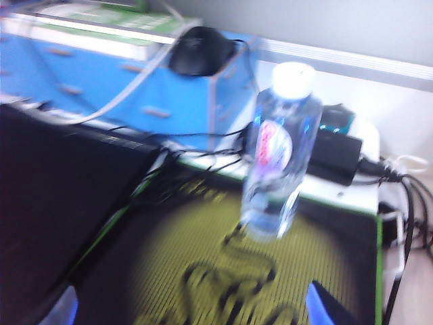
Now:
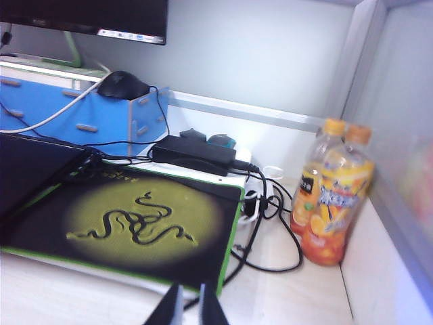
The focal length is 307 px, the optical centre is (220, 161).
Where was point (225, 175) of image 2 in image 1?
[348, 184]
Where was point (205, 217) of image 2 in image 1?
[328, 284]
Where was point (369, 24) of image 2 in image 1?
out of view
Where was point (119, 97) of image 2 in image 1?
[197, 74]
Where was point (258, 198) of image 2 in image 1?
[399, 228]
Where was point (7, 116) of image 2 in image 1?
[62, 93]
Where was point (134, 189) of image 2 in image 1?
[223, 217]
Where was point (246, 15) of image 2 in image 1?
out of view
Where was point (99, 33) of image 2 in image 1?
out of view
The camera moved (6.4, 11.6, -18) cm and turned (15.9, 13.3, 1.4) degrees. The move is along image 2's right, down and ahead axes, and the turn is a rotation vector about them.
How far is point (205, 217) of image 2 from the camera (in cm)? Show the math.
Match in image 1: (328, 284)
Lens distortion: small
Corrected for the turn = (328, 284) rotated by (-15.9, -13.3, -1.4) degrees = (268, 385)
Parallax in y = 385 − 217 = 168 px
Pixels from centre = 385 − 161 = 224 px
Depth = (focal length × move down − pixels from centre × move ahead) / parallax = (307 × 11.6 − 224 × (-18)) / 168 = (3561.2 − (-4032)) / 168 = 7593.2 / 168 = 45.2 cm
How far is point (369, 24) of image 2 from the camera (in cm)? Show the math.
Match in image 1: out of view, so can't triangulate
Depth ≈ 58.9 cm
